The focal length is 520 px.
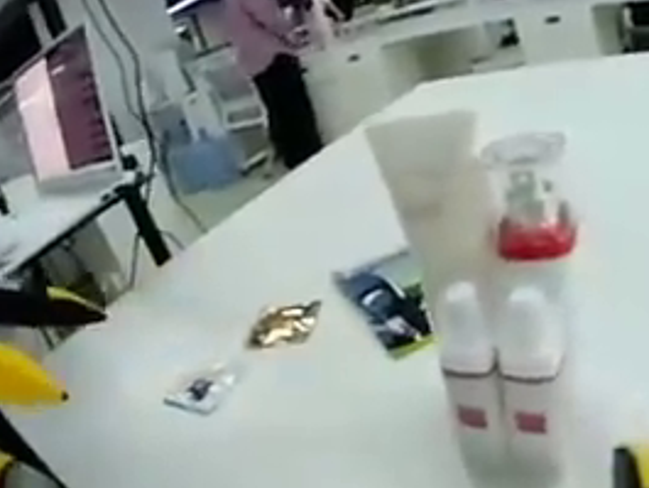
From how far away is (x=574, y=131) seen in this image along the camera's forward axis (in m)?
0.647

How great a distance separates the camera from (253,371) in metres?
0.424

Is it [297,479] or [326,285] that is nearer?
[297,479]

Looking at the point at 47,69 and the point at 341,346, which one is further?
the point at 47,69

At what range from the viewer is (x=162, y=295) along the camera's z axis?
0.632 meters

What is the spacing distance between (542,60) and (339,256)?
2110 millimetres

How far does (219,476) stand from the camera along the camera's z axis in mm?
324

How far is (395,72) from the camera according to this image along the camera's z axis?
2.785 metres

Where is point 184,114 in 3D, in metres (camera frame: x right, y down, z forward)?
(-1.113, -1.034, 3.908)

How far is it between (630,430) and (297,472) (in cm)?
20.6

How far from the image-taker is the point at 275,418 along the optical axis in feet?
1.192

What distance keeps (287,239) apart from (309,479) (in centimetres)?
39.2

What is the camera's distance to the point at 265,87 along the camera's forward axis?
307.8 cm

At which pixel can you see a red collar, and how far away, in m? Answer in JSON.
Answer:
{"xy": [527, 224], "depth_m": 0.222}

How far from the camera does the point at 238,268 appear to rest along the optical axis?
62.5 cm

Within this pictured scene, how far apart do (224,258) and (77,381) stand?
0.254 m

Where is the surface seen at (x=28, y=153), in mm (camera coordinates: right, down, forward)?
(-584, -176, 883)
